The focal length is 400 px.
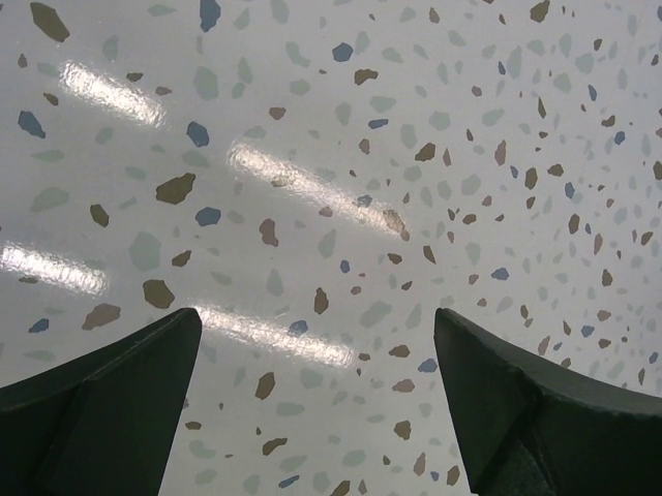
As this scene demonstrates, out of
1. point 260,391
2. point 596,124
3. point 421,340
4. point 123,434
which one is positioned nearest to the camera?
point 123,434

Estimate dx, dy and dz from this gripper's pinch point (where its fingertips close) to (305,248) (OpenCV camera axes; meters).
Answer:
(-0.014, -0.026, 0.136)

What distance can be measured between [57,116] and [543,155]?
1.194 feet

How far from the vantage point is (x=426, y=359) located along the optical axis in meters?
0.334

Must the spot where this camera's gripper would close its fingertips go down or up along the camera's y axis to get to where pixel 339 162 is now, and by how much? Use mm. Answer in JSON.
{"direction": "up", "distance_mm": 87}

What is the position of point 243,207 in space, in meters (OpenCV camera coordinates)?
(-0.062, -0.029, 0.265)

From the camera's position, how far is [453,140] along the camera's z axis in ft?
1.045

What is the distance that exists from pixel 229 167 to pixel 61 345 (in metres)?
0.146

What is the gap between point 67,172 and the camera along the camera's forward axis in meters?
0.227

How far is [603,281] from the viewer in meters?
0.404

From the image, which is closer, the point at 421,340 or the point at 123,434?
the point at 123,434

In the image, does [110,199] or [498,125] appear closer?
[110,199]

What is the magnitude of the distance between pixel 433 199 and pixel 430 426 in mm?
193

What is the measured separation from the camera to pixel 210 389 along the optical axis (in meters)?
0.271

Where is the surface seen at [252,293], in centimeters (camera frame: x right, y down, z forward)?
(-5.8, 2.9, 27.4)

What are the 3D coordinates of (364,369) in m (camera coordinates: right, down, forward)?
(0.021, 0.092, 0.314)

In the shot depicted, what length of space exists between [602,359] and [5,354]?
50.7cm

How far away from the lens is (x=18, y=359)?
9.00 inches

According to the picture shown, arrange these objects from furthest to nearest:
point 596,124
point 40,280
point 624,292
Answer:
point 624,292 → point 596,124 → point 40,280

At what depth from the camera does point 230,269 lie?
0.875 ft

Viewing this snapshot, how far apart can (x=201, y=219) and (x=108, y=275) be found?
0.209 feet

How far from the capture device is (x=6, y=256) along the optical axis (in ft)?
0.725

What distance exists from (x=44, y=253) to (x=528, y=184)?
362mm

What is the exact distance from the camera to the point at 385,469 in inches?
13.08

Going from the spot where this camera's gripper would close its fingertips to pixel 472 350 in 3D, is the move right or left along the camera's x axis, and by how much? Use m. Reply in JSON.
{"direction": "right", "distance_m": 0.044}

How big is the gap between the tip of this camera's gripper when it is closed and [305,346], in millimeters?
152

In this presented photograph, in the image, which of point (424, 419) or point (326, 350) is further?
point (424, 419)
